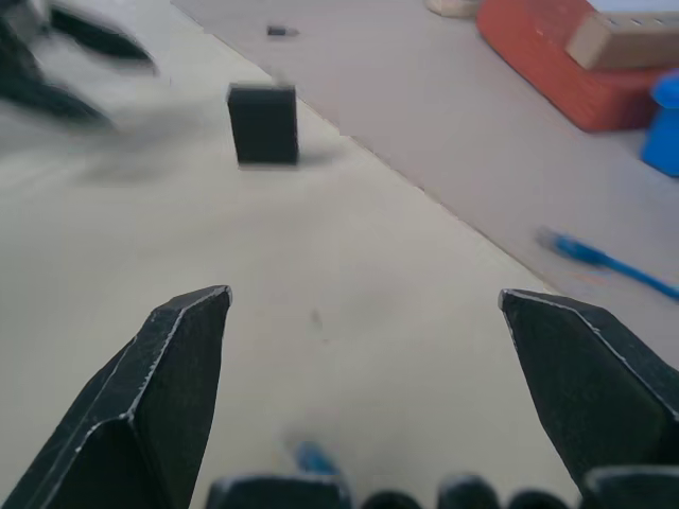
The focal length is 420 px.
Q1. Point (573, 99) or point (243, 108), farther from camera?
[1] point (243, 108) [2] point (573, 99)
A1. 2

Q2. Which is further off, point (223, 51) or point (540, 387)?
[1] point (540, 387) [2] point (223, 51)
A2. 2

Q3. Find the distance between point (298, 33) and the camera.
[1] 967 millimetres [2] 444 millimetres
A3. 2

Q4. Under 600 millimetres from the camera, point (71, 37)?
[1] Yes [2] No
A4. 1

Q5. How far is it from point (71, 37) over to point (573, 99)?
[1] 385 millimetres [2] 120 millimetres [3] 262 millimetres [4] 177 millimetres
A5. 1

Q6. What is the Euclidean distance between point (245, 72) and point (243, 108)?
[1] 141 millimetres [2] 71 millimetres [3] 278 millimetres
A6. 1

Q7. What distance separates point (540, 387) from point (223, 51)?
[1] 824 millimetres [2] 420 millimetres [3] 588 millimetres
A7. 2

